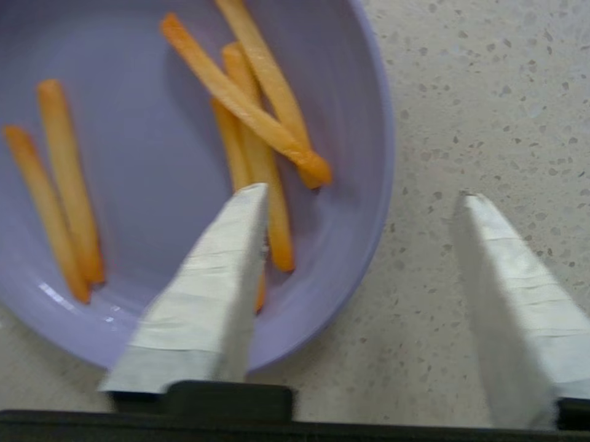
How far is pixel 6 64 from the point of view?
17.5 cm

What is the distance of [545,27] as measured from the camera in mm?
133

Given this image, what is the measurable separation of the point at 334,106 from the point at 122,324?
0.463 feet

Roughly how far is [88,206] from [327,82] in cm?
12.3

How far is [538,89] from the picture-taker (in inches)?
5.45

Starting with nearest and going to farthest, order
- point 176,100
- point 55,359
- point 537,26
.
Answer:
point 537,26, point 176,100, point 55,359

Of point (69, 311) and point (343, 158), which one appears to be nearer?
point (343, 158)

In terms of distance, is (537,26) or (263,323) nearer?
(537,26)

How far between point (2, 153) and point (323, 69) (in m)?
0.150

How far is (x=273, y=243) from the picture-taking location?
0.167 meters

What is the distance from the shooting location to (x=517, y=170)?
0.147 meters

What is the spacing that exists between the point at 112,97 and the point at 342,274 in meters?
0.122

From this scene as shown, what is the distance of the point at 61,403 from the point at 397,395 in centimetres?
18.2

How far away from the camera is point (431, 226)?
0.159m

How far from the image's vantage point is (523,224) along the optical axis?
0.151m

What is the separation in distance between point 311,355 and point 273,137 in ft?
0.336

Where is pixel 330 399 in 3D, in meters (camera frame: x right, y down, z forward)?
(0.018, 0.087, 0.191)

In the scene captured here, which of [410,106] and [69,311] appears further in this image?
[69,311]

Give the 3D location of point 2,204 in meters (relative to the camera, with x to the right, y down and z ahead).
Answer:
(-0.134, -0.008, 0.190)

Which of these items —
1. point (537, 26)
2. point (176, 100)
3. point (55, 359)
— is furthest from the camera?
point (55, 359)

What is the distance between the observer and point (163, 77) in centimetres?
16.6

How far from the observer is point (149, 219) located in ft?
0.604

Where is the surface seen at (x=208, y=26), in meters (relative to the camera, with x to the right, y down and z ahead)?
(-0.034, -0.077, 0.157)
